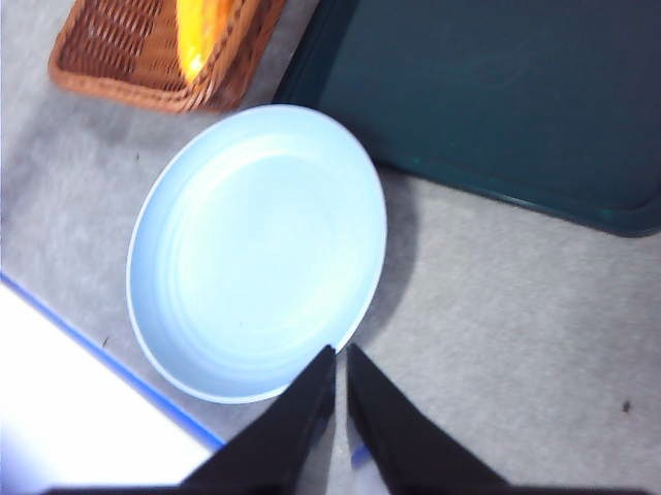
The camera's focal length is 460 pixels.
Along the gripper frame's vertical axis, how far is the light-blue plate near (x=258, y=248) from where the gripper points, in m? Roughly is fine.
The TCP, moving up or down in the gripper frame to center on the light-blue plate near (x=258, y=248), needs to go 0.05 meters down.
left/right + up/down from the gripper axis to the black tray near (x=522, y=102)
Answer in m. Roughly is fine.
In gripper coordinates, pointing the fingers straight at the black tray near (x=522, y=102) calls for a shift of 0.11 meters right and 0.05 meters up.
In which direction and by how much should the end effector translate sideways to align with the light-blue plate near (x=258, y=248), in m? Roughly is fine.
Roughly 0.06 meters left for the light-blue plate near (x=258, y=248).
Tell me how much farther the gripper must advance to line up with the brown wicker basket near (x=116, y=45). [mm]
355 millimeters in the pointing direction.
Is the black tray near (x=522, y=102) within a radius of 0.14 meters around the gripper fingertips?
no
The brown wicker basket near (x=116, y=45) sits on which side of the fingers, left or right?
That's left.
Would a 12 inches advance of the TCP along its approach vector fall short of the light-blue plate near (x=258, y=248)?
no
